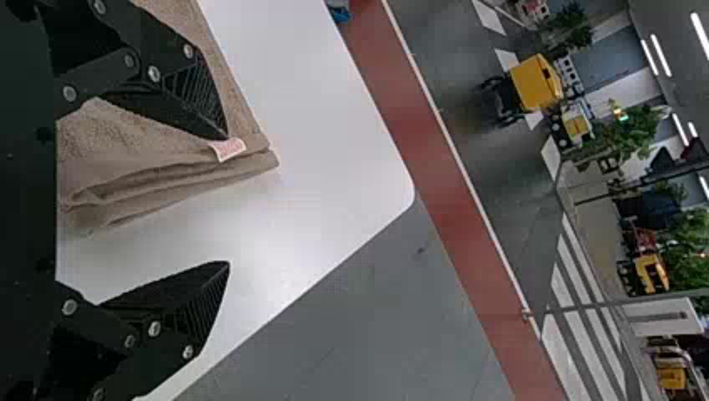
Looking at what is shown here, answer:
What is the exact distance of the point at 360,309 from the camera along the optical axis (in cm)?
160.9

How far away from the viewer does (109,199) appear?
20.9cm

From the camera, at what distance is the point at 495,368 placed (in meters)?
2.37

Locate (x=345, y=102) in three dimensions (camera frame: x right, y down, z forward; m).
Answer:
(-0.019, -0.126, 0.476)

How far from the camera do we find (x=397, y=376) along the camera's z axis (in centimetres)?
163.5

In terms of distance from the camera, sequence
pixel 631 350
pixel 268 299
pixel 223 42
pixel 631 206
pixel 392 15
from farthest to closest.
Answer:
pixel 631 206 → pixel 631 350 → pixel 392 15 → pixel 223 42 → pixel 268 299

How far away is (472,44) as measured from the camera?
196.83 inches

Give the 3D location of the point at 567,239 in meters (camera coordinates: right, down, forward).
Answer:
(3.018, 0.594, 5.243)

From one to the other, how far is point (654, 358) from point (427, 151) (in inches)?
272.31

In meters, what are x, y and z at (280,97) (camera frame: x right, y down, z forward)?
(-0.086, -0.109, 0.390)

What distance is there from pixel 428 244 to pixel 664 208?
11.94 m

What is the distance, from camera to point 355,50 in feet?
7.86

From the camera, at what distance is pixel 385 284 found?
1.81m

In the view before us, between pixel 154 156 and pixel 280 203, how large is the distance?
4.93 inches

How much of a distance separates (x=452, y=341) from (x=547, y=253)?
273.8 cm

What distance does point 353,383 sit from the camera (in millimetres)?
1440

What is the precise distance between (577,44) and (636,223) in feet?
20.03

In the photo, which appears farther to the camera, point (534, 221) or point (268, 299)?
point (534, 221)

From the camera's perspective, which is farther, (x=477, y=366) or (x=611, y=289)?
(x=611, y=289)

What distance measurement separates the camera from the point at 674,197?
10.46m

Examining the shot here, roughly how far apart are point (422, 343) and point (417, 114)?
1.70m

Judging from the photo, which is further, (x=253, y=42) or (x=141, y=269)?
(x=253, y=42)

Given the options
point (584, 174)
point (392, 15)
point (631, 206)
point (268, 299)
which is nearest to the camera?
point (268, 299)
